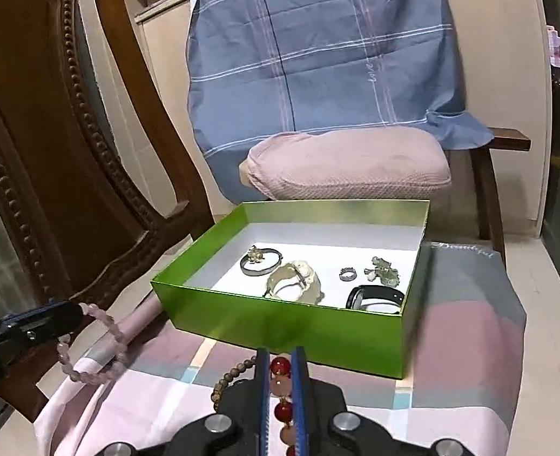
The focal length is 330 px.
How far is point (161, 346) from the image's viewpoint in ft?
1.162

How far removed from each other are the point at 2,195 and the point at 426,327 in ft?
1.458

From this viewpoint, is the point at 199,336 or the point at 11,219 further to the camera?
the point at 199,336

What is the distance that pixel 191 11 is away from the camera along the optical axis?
1.057m

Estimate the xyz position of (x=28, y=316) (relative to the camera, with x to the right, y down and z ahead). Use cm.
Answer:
(-14.4, 4.4, 14.4)

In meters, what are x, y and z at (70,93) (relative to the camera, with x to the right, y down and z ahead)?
(-0.257, -0.177, 0.331)

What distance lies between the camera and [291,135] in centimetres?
78.9

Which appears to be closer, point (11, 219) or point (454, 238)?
point (11, 219)

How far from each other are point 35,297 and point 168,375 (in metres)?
0.169

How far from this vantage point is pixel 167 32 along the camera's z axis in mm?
1179

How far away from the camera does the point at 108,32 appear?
38.9 cm

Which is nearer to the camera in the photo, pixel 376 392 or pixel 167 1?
pixel 376 392

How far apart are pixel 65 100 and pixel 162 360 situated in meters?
0.336

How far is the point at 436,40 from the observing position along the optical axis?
2.754 ft

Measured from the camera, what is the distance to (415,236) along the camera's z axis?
38.5 cm

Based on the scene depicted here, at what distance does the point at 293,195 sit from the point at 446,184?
0.250m

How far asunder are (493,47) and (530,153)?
15.48 inches

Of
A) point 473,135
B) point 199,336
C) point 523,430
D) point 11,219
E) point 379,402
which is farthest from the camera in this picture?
point 473,135

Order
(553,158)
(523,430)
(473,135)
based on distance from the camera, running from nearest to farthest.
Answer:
(523,430)
(473,135)
(553,158)

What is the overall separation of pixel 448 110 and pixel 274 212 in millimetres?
790

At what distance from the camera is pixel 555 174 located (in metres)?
0.890

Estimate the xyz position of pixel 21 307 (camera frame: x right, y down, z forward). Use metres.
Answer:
(-1.144, 0.303, 1.110)

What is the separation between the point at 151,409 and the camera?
27.0cm
